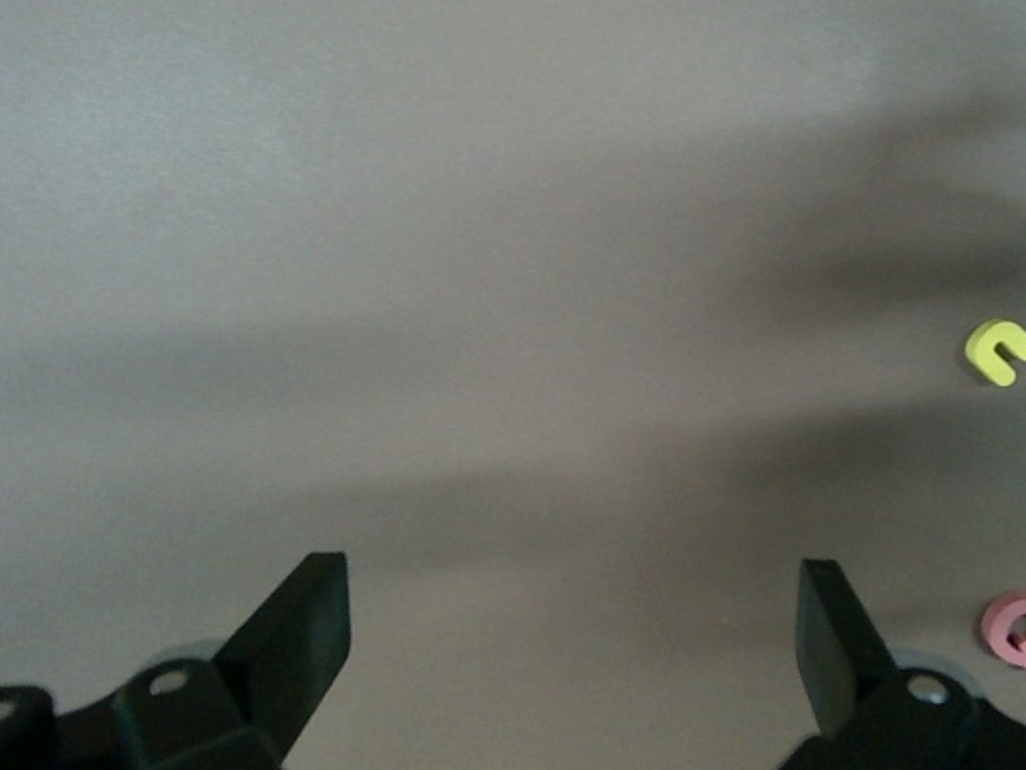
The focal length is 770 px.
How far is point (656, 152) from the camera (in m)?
0.30
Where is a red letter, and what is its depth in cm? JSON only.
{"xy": [1025, 631], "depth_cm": 34.0}
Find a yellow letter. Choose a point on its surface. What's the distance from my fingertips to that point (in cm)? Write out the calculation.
Where the fingertips would meet: pixel (574, 596), depth: about 16.4 cm
Yellow letter: pixel (991, 349), depth: about 31.4 cm
Forward = object depth - fingertip depth = 31.4 - 16.4 = 15.0 cm
Right of the fingertips: about 16.3 cm
Down from the fingertips: about -4.5 cm
Straight-line distance = sqrt(forward^2 + right^2 + down^2) = sqrt(15.0^2 + 16.3^2 + (-4.5)^2) = 22.6 cm
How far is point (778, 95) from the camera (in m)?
0.30
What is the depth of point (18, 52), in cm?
29.2
